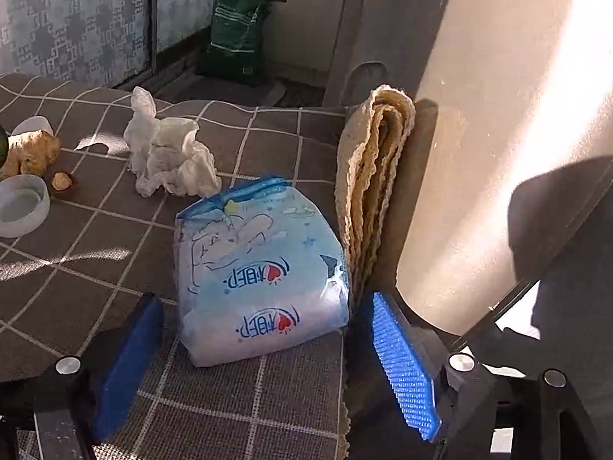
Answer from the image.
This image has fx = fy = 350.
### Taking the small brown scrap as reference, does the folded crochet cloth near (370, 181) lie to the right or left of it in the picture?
Right

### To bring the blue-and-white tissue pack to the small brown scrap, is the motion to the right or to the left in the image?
Left

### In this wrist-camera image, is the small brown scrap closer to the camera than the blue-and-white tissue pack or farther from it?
Farther

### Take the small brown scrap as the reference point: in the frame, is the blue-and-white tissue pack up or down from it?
Down

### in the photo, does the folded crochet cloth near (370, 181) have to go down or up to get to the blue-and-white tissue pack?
Down

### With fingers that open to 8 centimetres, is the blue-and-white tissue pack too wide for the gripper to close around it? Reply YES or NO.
NO

